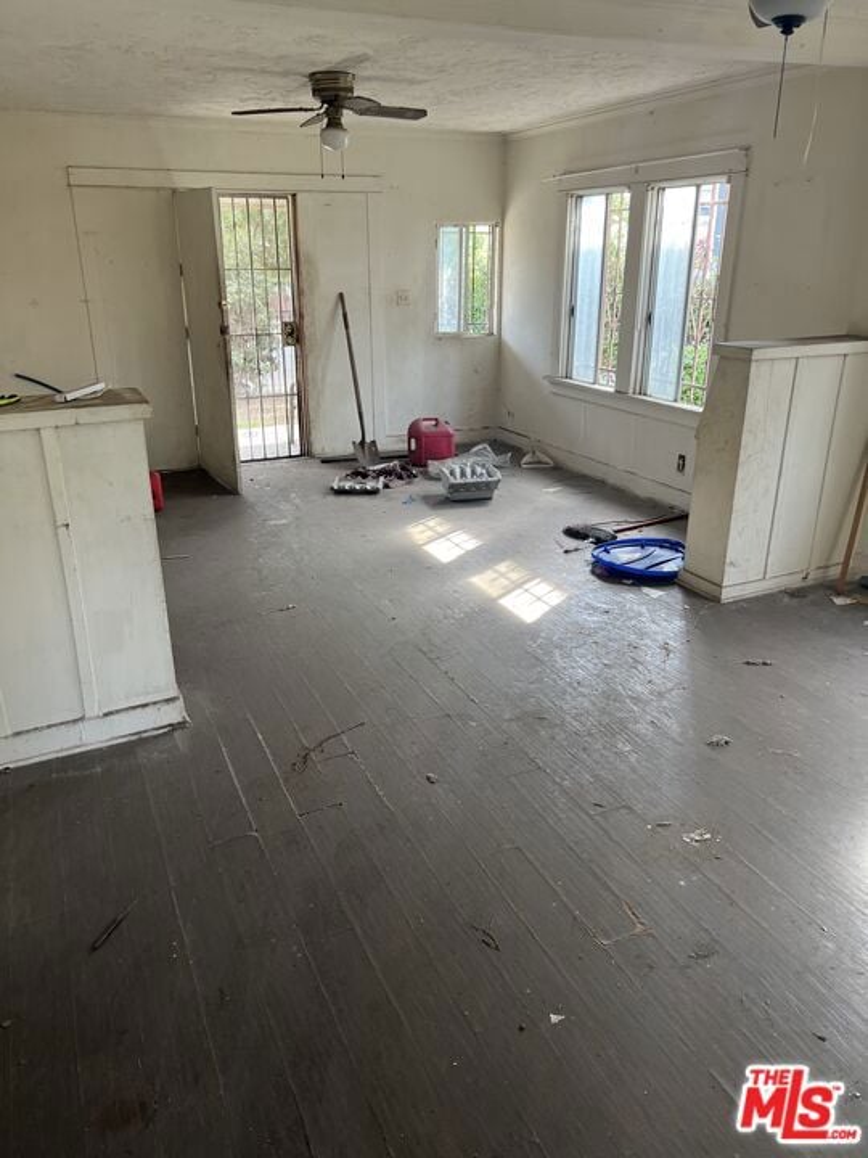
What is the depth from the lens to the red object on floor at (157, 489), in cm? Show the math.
Edge pixels: (154, 470), (159, 513)
Real size across the line of sight: about 29.6 cm
Size in the image = sqrt((159 - 154)^2 + (513 - 470)^2) = 43 px
Focal length: about 830 px
Depth = focal length * real size / size in the image = 830 * 29.6 / 43 = 571.3 cm
